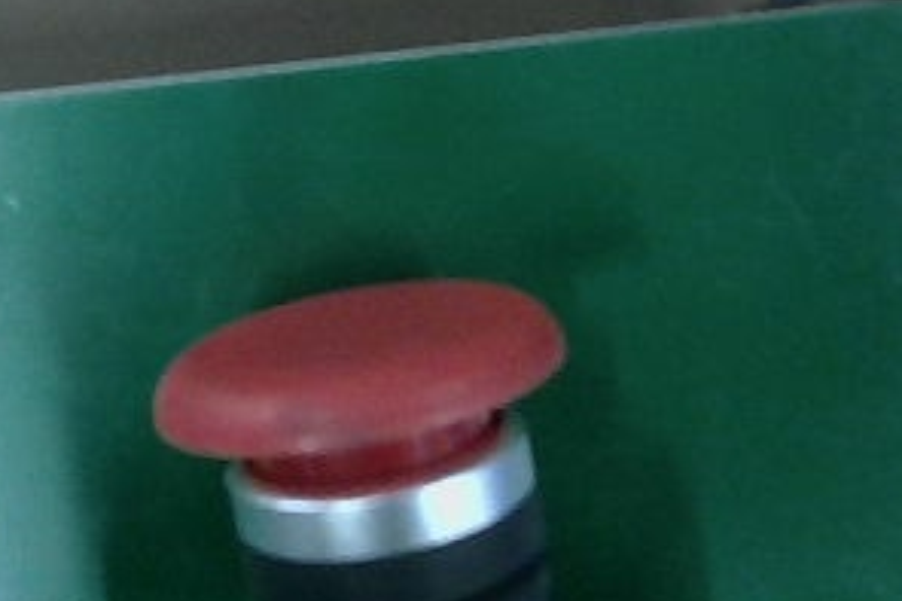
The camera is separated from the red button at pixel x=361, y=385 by 13.3 centimeters.
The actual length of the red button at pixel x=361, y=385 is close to 4.1 centimeters.
